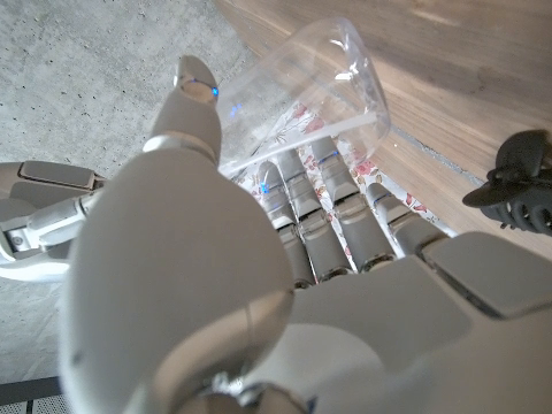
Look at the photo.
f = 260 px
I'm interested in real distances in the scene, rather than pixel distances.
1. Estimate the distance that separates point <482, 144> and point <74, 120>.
83.2cm
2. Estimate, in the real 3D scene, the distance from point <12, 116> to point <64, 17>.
24.3cm
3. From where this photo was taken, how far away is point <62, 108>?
65.0cm
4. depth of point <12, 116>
61.9cm
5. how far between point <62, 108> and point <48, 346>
96.7cm
